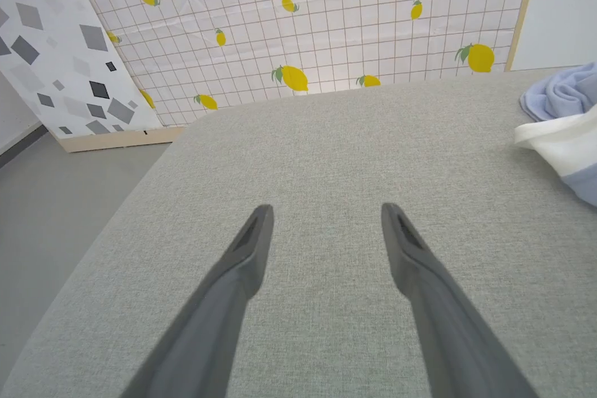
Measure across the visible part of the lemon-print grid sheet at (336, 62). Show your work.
Physical size ≈ 124.0 cm
Edges: (124, 62), (505, 62)
Size in pixels = 505 - 124 = 381 px
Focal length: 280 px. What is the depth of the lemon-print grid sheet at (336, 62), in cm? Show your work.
Depth = focal length × physical size / size in pixels = 280 × 124.0 / 381 = 91.1 cm
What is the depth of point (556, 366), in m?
0.147
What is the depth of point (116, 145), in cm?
117.0
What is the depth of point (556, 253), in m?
0.185
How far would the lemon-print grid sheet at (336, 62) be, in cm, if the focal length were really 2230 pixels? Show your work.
Depth = focal length × physical size / size in pixels = 2230 × 124.0 / 381 = 725.8 cm
